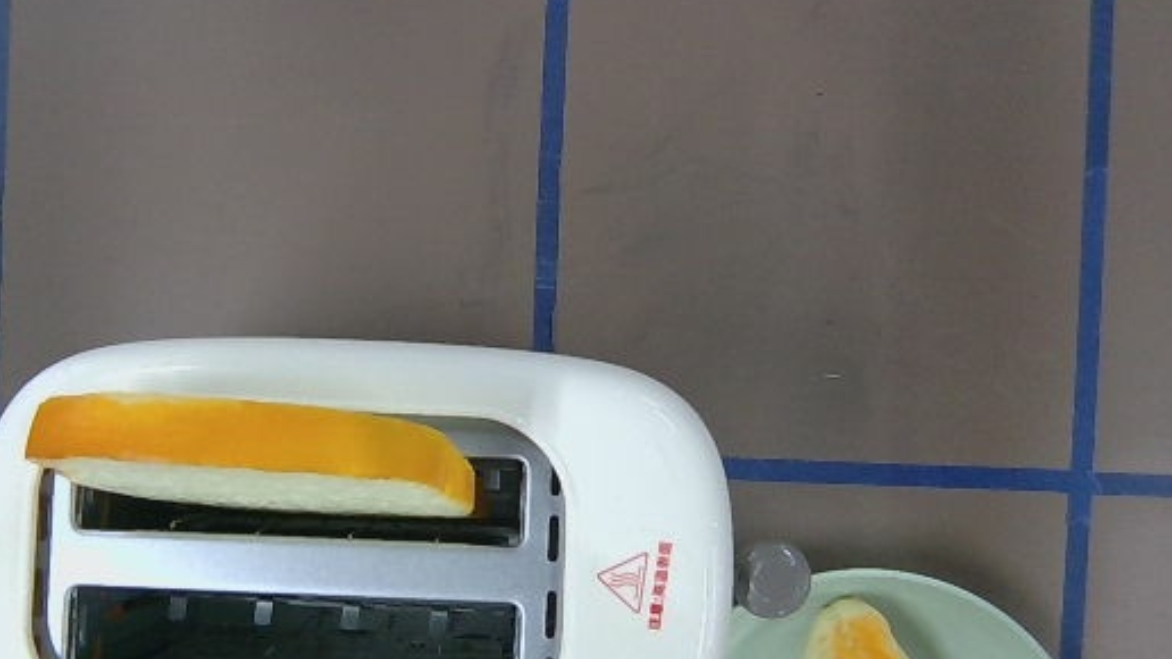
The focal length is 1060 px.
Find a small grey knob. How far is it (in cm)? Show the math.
Pixel: (775, 576)
Endpoints: (772, 541), (772, 616)
Size in pixels = 616 - 541 = 75 px
Real size ≈ 2.3 cm
Distance = focal length · real size / size in pixels = 1060 · 2.3 / 75 = 32.5 cm
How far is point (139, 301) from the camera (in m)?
0.466
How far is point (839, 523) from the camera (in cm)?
46.8
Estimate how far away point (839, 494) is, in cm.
46.7
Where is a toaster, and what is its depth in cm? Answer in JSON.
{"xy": [528, 644], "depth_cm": 30.4}
